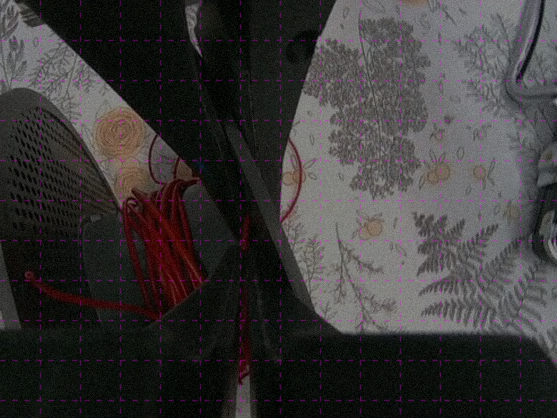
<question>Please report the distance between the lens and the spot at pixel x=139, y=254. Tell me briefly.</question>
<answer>164 mm from the camera.</answer>
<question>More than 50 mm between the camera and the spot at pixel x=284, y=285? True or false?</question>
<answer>true</answer>
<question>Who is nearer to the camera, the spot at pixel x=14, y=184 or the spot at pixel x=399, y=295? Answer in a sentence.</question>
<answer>The spot at pixel x=14, y=184 is closer.</answer>
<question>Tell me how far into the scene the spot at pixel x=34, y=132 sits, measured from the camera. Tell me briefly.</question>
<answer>151 mm from the camera.</answer>
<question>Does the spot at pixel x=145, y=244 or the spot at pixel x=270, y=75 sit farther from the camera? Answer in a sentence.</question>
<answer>It would be the spot at pixel x=145, y=244.</answer>
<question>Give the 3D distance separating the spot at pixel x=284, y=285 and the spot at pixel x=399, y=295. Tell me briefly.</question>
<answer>Close to 202 mm.</answer>
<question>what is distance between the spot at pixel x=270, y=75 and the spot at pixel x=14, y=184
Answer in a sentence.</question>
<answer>It comes to 86 mm.</answer>
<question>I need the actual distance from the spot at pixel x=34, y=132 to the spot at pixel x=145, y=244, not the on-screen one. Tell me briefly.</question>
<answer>56 mm or so.</answer>
